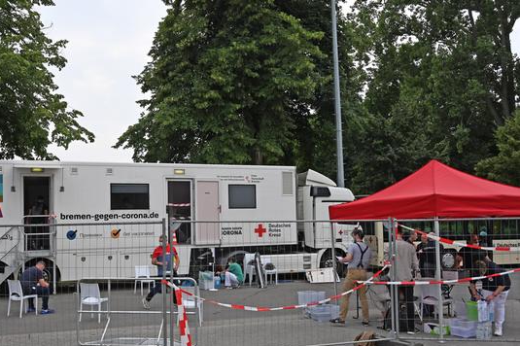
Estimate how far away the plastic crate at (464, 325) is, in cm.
871.9
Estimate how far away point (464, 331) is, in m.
8.62
